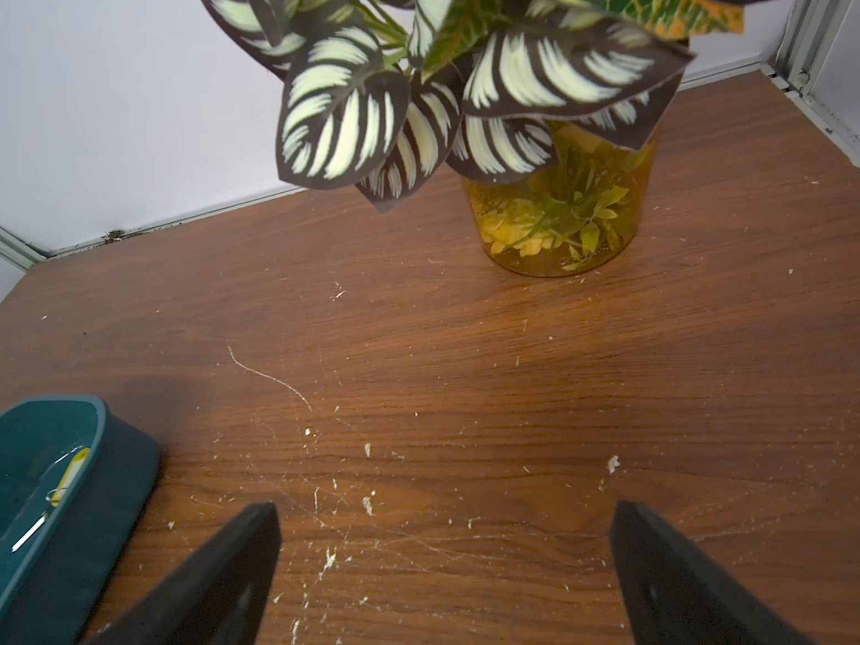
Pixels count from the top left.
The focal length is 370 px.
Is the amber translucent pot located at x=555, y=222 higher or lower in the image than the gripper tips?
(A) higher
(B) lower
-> A
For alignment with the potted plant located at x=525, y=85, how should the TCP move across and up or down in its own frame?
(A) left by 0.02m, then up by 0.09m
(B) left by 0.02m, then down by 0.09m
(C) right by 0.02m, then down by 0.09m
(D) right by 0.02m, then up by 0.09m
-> D
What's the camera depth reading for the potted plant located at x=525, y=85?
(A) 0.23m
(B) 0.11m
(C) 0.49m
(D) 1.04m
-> B
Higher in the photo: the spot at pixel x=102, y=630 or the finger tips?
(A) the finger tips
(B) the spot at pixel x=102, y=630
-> A
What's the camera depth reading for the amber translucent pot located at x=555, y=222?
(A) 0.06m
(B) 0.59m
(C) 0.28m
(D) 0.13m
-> C
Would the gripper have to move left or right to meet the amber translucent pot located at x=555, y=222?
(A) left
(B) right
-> B
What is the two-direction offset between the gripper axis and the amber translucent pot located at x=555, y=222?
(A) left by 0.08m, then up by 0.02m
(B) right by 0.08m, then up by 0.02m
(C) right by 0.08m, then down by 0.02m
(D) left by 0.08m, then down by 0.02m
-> B
